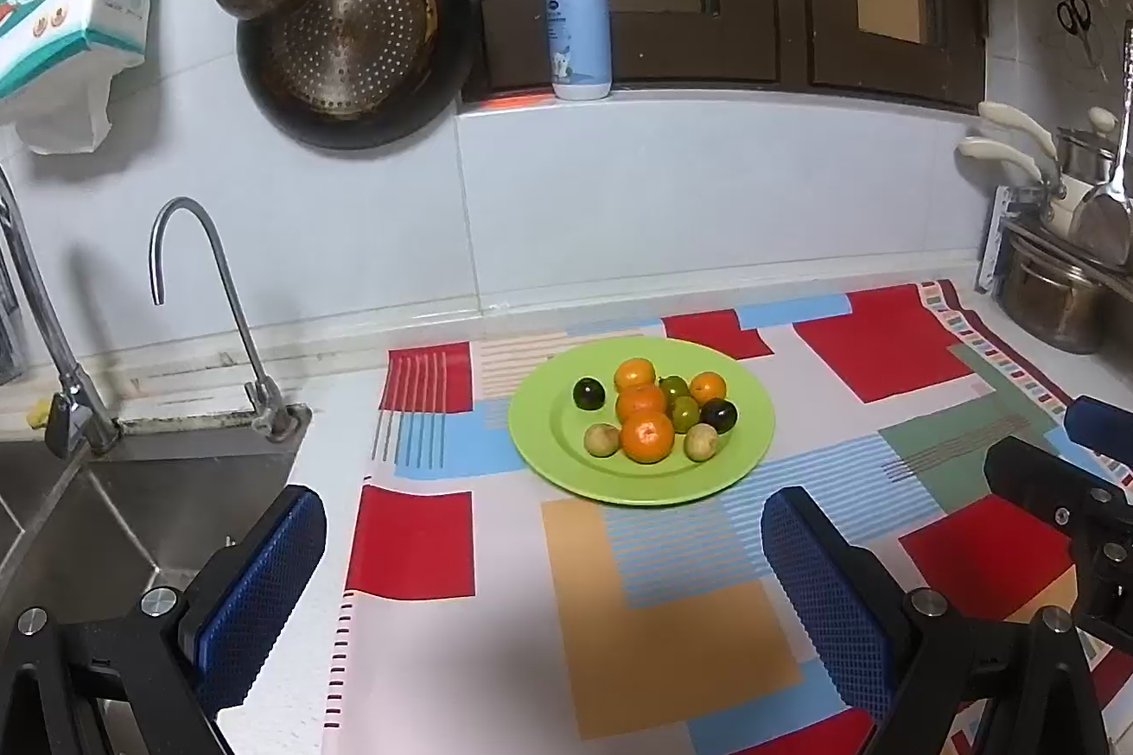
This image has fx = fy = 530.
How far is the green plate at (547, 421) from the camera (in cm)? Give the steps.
True size ≈ 21.6 cm
Edges: (509, 421), (773, 421)
Size in pixels = 773 - 509 = 264 px
Distance from the camera = focal length × true size / size in pixels = 530 × 21.6 / 264 = 43.4 cm
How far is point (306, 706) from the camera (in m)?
0.226
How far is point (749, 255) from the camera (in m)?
0.558
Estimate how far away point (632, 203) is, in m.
0.515
